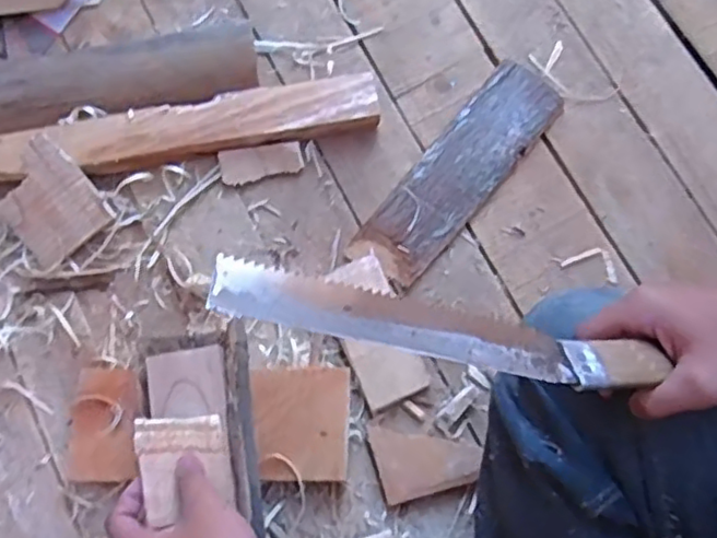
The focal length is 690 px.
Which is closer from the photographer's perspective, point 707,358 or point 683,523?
point 707,358

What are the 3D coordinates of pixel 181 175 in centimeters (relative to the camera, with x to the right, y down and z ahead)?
(-16.9, -9.0, 67.0)

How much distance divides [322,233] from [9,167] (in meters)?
0.30

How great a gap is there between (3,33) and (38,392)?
381 millimetres

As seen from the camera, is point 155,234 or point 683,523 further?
point 155,234

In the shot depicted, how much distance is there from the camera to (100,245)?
668 mm

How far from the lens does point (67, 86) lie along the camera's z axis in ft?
2.22

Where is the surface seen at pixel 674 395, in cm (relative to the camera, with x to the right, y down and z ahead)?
(17.1, 6.8, 36.4)

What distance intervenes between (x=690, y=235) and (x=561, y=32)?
24.1cm

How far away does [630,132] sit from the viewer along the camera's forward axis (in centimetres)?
66.7

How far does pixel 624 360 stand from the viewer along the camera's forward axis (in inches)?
14.64

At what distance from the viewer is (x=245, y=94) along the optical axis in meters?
0.68

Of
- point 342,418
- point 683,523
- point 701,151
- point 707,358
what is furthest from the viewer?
point 701,151

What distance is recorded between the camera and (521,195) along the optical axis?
66.1 cm

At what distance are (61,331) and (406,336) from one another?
423mm

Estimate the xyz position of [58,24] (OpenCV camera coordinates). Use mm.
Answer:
(-316, -258, 739)

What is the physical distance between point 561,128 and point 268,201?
29.5 centimetres

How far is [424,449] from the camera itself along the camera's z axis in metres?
0.59

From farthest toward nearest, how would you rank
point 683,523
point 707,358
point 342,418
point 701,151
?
1. point 701,151
2. point 342,418
3. point 683,523
4. point 707,358

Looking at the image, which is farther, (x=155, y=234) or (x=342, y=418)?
(x=155, y=234)

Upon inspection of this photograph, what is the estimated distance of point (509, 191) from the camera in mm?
664

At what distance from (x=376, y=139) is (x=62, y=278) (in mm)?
324

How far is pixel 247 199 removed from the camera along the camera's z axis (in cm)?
67.0
